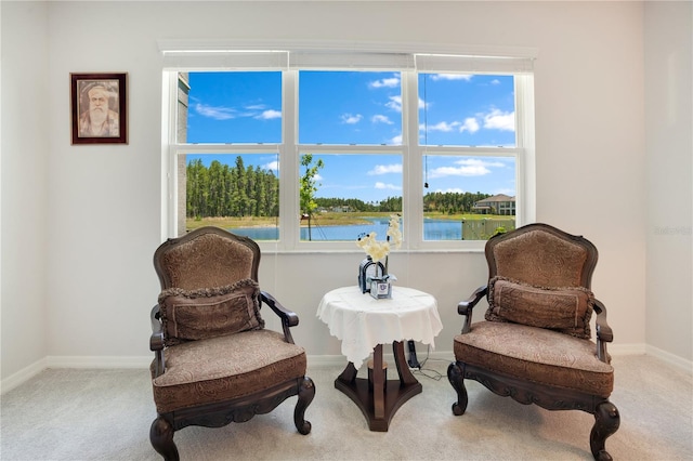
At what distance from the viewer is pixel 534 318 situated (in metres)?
1.99

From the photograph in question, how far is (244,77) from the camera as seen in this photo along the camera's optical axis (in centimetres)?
271

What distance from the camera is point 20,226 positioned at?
7.59ft

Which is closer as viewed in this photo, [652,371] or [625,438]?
[625,438]

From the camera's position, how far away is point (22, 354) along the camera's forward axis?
7.59 feet

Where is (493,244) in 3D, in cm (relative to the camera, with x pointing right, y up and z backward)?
(112, -10, -234)

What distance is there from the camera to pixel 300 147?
105 inches

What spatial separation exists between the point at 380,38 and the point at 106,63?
2.30 m

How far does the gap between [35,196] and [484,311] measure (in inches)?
150

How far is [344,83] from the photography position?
2729 millimetres

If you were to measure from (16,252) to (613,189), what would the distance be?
4.87m

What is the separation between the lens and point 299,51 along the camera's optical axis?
2.57 m

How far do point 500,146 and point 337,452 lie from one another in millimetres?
2703

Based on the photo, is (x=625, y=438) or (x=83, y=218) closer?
(x=625, y=438)

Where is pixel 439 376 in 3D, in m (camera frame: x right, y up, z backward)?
(0.71, -1.11, -2.34)

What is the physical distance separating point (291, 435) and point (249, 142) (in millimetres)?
2231

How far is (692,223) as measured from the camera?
243cm

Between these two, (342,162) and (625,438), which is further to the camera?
(342,162)

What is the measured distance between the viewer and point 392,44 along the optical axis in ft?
8.43

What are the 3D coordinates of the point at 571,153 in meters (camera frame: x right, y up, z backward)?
(1.97, 0.68, -2.68)

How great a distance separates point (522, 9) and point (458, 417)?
3.26 metres
